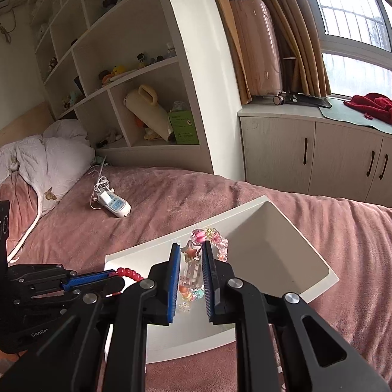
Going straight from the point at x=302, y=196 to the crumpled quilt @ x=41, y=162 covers 1.00 metres.
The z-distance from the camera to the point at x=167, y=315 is 0.06 metres.
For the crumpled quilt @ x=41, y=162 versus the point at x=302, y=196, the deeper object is the crumpled quilt @ x=41, y=162.
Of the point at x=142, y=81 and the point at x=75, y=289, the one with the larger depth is the point at x=142, y=81.
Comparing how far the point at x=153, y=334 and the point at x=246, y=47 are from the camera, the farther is the point at x=246, y=47.
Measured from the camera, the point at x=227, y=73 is 0.65 metres away.
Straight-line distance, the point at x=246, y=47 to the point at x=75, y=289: 1.05 metres.
